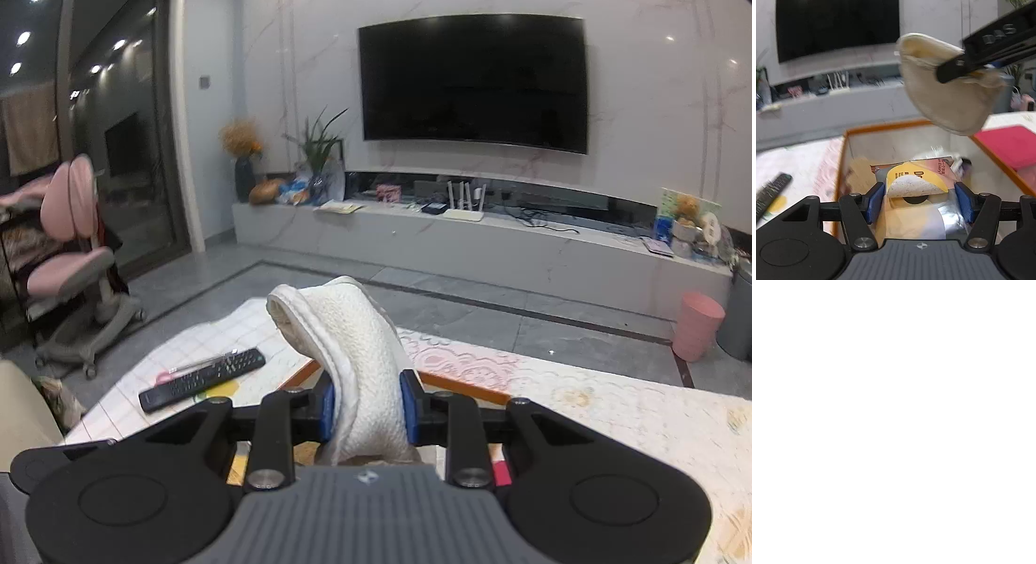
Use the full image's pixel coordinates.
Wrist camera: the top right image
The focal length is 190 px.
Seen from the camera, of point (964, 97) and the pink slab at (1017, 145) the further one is the pink slab at (1017, 145).
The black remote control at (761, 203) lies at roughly 31 centimetres from the camera.
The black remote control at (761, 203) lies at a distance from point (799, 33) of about 164 centimetres.
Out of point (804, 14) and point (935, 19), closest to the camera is point (804, 14).
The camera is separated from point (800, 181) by 39 centimetres.
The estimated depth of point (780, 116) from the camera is 156 centimetres.
